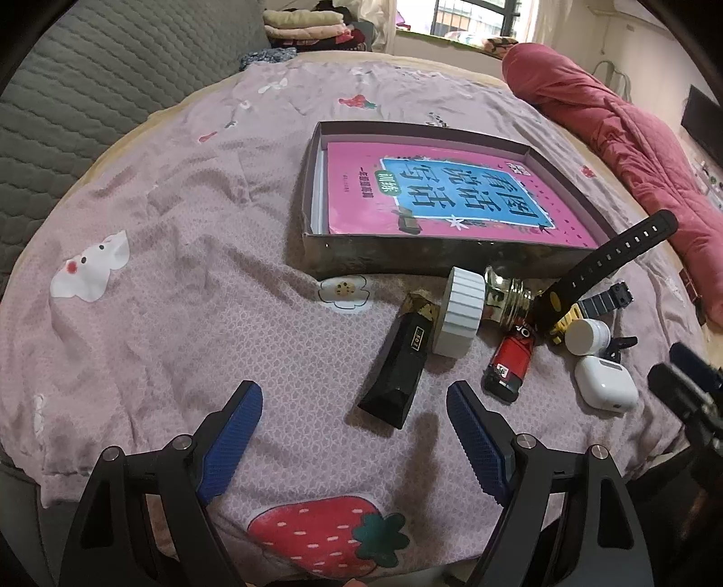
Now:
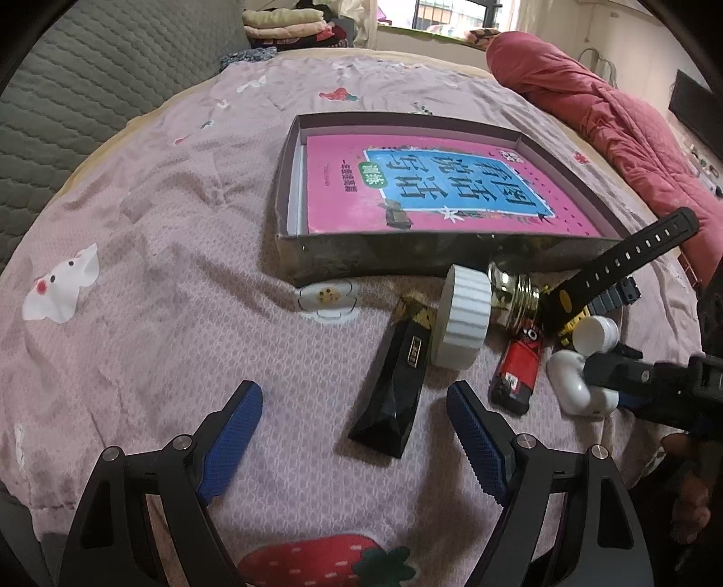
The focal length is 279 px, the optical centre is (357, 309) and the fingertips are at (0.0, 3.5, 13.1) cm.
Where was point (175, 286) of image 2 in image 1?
[207, 274]
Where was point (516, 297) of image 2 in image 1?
[509, 297]
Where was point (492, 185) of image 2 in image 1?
[498, 197]
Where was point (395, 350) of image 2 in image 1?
[401, 337]
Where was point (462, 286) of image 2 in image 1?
[460, 284]
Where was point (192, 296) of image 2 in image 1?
[224, 283]
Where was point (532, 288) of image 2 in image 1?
[524, 290]
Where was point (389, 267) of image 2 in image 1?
[399, 267]
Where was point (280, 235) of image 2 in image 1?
[307, 233]
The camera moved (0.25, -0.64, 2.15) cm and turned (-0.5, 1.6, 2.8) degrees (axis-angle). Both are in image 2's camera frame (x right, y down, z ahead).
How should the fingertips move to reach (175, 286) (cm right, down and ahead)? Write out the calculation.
In image 1: (207, 274)
Lens distortion: too large to triangulate
Estimated depth ≈ 13.6 cm
Right of the camera ≈ -10.5 cm
Down from the camera ≈ -1.3 cm
Offset = (right, down, depth) − fingertips = (-10.5, -1.3, 13.6) − (0.0, 3.5, 13.1) = (-10.5, -4.8, 0.5) cm
If I closed now, would that point be between the fingertips? no
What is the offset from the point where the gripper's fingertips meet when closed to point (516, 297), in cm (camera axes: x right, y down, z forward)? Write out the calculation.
In image 1: (509, 297)
Lens distortion: large, but it mostly cancels out here
Without the rotation = (509, 297) rotated by (0.5, -1.6, -2.8) degrees = (498, 288)
Shift in x = 498 − 516 = -18 px
Pixels from centre = 498 − 357 = 141 px
Depth = (focal length × move right − pixels from centre × move ahead) ÷ shift = (279 × 0.25 − 141 × 2.15) ÷ (-18) = (69.75 − 303.15) ÷ (-18) = -233.4 ÷ (-18) = 13.0 cm
Right of the camera ≈ 8.4 cm
Down from the camera ≈ -0.7 cm
Offset = (right, down, depth) − fingertips = (8.4, -0.7, 13.0) − (0.0, 3.5, 13.1) = (8.4, -4.2, -0.1) cm
If I closed now, would that point be between the fingertips? no
